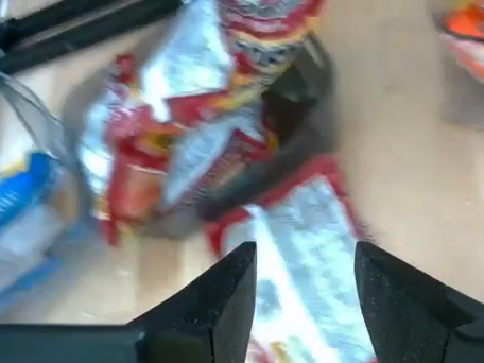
### What left/right and up/down correction puts the red Maruchan packet at [310, 343] dead ahead of the jaws? (Unit: inches) No need to be exact.
1 right; 4 down

### what's the forward distance to the red Maruchan packet at [310, 343] from the fingertips along the approach axis
(Unit: inches) No need to be exact. Just the number.
3

